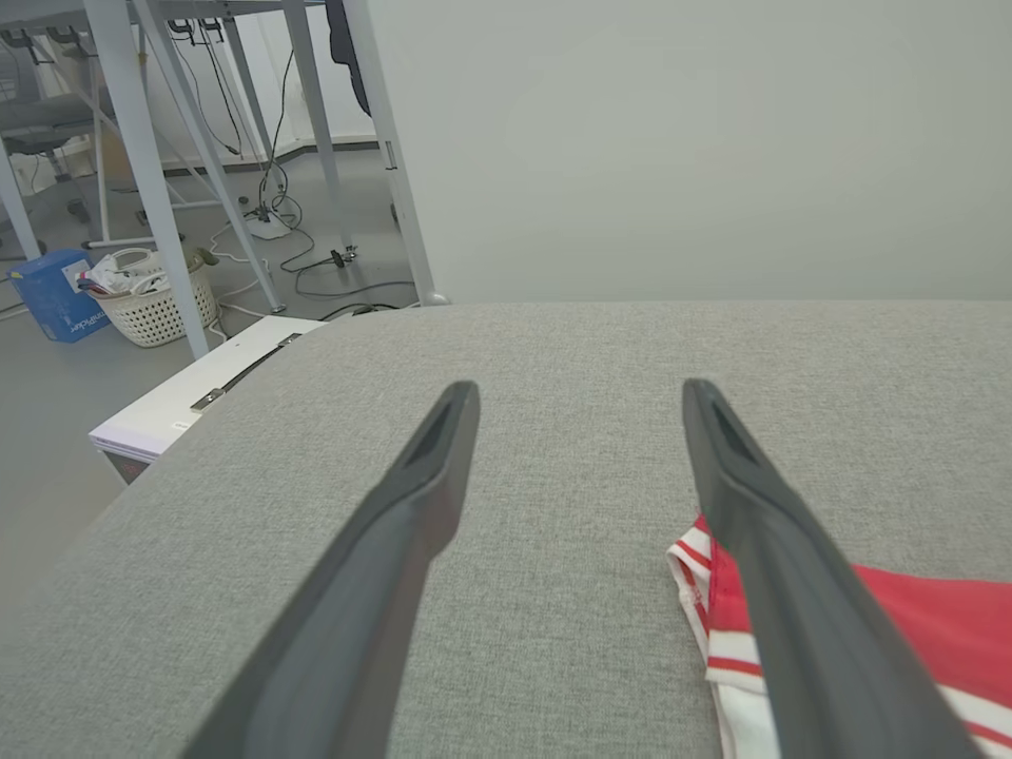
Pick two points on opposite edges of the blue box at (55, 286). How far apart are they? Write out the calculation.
Real size ~ 23.1 cm
Edge pixels: (44, 257), (77, 340)
Size in pixels = sqrt((77 - 44)**2 + (340 - 257)**2) = 89 px
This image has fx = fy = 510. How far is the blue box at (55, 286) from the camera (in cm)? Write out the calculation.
Depth = focal length * real size / size in pixels = 510 * 23.1 / 89 = 132.4 cm
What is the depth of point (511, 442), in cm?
30.3
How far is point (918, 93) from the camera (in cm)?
50.1
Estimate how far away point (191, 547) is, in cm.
26.8
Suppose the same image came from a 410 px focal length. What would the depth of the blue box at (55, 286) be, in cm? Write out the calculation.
Depth = focal length * real size / size in pixels = 410 * 23.1 / 89 = 106.4 cm
